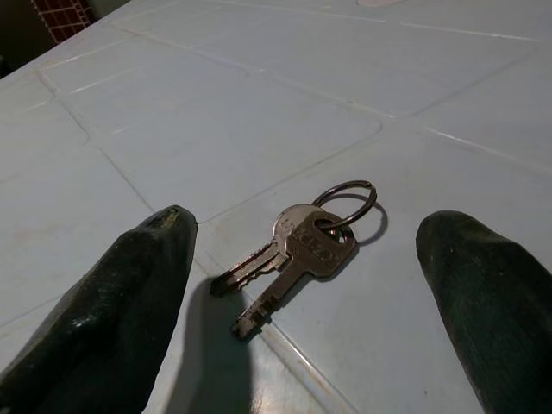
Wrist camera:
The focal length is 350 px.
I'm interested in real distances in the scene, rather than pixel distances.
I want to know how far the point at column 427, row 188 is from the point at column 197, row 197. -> Around 3.7 in
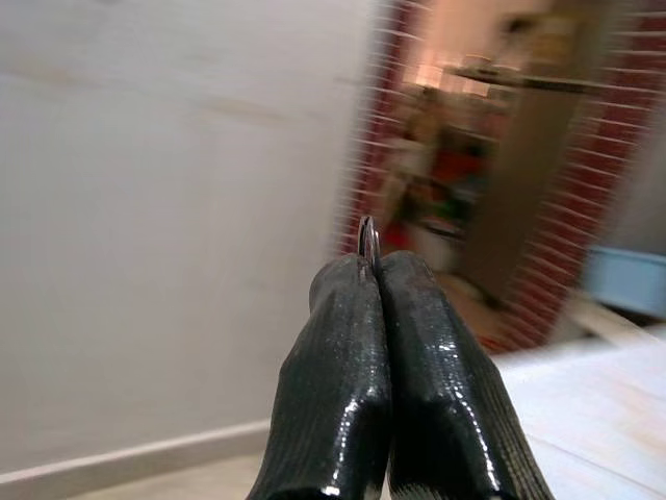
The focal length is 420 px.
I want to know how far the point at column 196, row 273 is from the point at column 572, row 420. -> Around 28.2 in
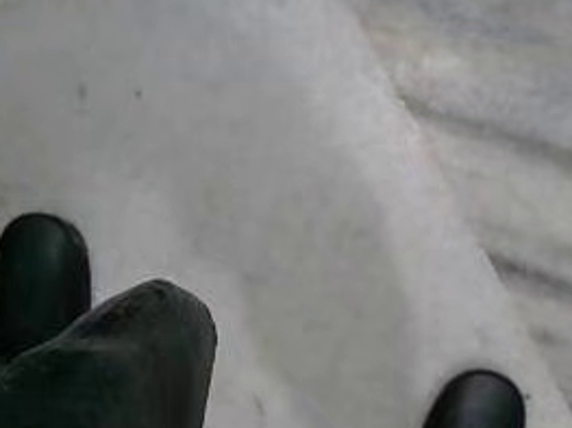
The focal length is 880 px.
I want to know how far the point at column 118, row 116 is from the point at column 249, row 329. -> Around 7.0 in
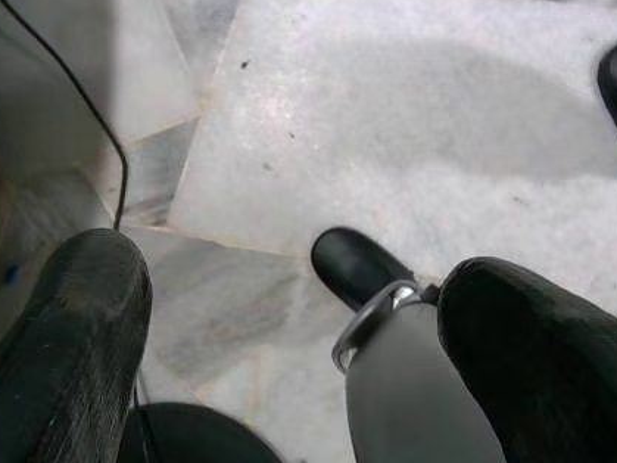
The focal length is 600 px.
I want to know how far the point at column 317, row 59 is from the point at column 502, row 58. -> Around 7.2 in
